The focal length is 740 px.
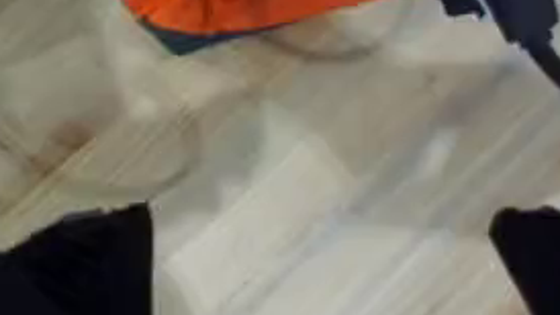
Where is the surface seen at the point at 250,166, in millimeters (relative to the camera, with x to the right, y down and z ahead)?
(-20, 6, 481)

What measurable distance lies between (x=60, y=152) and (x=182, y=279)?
0.373 feet

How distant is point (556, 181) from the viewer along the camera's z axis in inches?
22.61

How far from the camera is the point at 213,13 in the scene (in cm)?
38.9

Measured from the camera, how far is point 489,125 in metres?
0.546

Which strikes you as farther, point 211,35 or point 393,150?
point 393,150

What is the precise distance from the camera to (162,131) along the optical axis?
0.455 m

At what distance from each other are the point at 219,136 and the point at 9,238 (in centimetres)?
14.5

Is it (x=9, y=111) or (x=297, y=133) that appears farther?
(x=297, y=133)

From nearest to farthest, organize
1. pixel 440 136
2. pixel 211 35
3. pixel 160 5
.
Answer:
pixel 160 5
pixel 211 35
pixel 440 136

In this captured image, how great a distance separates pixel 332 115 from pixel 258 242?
9.6 centimetres

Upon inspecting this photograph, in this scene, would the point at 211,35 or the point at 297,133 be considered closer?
the point at 211,35

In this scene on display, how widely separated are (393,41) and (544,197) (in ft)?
0.546

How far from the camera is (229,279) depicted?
1.588 ft

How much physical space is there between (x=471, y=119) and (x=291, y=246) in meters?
0.154

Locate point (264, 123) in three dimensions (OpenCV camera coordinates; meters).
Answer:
(-0.011, -0.021, 0.481)

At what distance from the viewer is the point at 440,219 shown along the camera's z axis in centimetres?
54.0

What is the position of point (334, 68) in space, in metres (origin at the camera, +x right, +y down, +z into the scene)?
(0.034, -0.057, 0.495)

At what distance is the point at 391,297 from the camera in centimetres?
53.3

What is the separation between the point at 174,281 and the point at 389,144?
6.72 inches

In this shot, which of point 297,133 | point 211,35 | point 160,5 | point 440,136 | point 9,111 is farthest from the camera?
point 440,136

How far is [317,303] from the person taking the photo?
1.676 feet

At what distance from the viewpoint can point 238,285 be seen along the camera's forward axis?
0.487 m
